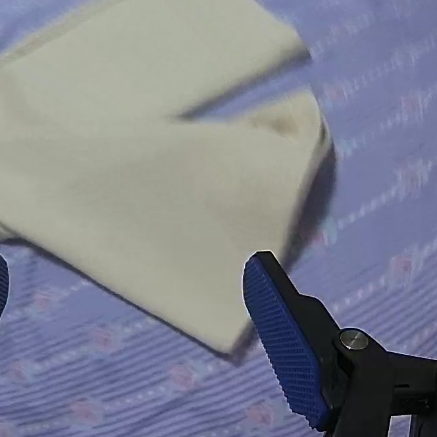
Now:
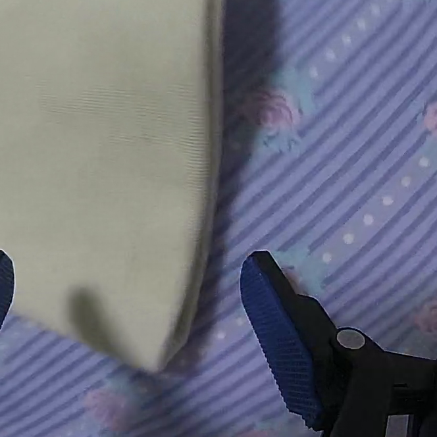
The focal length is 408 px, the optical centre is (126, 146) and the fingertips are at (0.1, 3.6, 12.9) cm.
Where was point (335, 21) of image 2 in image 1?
[360, 199]
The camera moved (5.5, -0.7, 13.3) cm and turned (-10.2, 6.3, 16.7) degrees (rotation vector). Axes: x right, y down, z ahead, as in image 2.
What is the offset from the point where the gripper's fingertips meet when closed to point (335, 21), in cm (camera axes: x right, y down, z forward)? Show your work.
In image 1: (360, 199)
Lens distortion: too large to triangulate
Depth ≈ 13.4 cm
Right of the camera ≈ 7.9 cm
Down from the camera ≈ -4.7 cm
Offset = (right, down, depth) - fingertips = (7.9, -4.7, 13.4) - (0.1, 3.6, 12.9) = (7.8, -8.3, 0.5) cm
Between the fingers? no
